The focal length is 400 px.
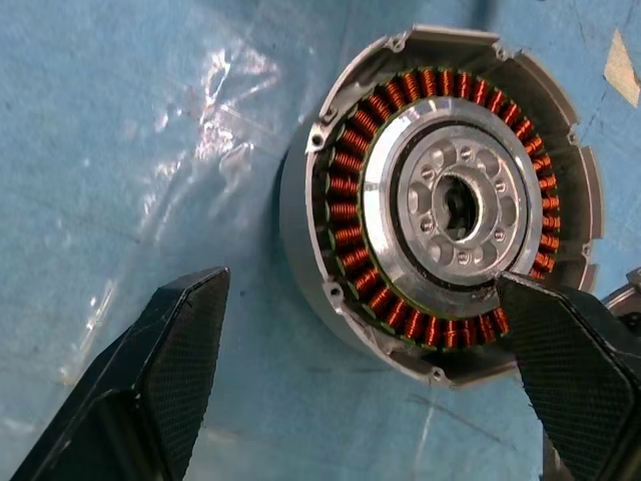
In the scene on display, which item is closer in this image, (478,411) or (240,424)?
(240,424)

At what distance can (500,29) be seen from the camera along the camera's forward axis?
0.524ft

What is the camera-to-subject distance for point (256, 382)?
111 millimetres

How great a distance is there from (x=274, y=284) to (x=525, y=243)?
0.247ft

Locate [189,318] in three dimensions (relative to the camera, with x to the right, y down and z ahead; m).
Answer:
(-0.024, 0.014, 0.073)

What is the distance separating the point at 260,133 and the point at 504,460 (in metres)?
0.143

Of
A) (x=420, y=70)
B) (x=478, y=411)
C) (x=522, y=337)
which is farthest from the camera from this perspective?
(x=478, y=411)

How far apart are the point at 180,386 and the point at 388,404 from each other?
0.267ft

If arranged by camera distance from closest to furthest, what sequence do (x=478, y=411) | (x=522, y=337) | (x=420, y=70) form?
(x=522, y=337) < (x=420, y=70) < (x=478, y=411)

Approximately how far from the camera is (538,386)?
0.081 metres

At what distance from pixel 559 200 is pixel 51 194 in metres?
0.147

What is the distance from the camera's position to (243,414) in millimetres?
109

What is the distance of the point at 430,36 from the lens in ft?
0.358

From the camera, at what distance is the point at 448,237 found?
11.1 centimetres

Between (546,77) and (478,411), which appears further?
(478,411)

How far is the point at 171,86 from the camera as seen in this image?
0.108m

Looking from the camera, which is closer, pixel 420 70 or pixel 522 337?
pixel 522 337

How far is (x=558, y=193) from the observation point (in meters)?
0.128

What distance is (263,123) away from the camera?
4.62 inches

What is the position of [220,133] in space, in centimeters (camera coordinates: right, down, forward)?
(-2.7, -3.1, 11.3)

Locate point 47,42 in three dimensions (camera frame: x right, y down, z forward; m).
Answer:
(-0.067, -0.049, 0.097)

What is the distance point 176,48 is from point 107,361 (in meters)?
0.087

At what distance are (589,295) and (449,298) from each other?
1.40 inches
